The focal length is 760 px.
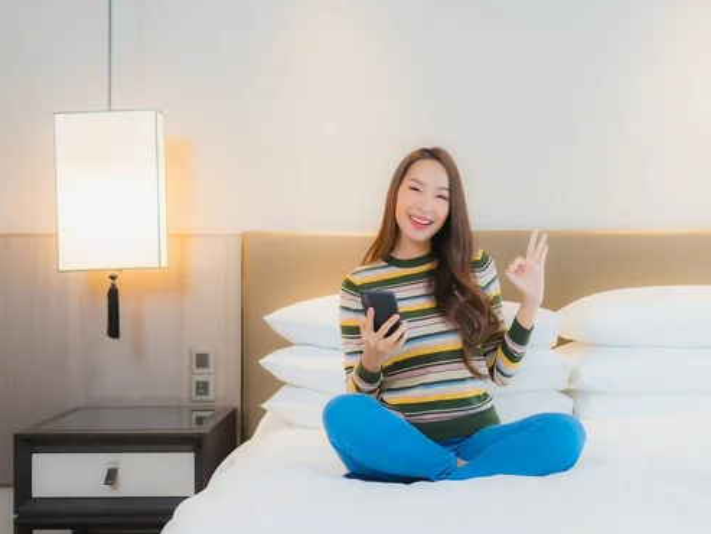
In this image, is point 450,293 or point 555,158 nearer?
point 450,293

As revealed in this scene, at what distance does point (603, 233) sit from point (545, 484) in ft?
3.95

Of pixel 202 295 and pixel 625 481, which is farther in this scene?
pixel 202 295

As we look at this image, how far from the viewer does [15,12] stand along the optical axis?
2.45 m

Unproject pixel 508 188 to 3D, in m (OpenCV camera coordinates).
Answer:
(0.48, -0.25, 2.39)

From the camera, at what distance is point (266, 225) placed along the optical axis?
2.41 meters

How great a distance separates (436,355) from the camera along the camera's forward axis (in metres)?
1.69

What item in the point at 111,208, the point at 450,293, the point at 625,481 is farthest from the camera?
the point at 111,208

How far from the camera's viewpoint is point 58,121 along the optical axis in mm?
2226

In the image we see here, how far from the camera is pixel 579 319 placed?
80.2 inches

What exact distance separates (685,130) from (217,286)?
1551 millimetres

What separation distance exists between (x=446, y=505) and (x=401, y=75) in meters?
1.56

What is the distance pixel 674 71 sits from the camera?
237cm

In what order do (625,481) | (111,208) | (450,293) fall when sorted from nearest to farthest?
(625,481)
(450,293)
(111,208)

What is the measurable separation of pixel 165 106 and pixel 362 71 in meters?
0.63

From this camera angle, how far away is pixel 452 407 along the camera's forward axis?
1644 millimetres

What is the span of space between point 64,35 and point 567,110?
160 cm

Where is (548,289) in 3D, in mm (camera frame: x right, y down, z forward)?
(587, 68, 2303)

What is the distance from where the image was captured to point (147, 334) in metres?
2.41

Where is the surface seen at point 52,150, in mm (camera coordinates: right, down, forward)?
(-954, -366, 2446)

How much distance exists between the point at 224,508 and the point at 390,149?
4.72ft

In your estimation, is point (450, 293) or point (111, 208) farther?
point (111, 208)

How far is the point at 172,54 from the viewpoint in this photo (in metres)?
2.43
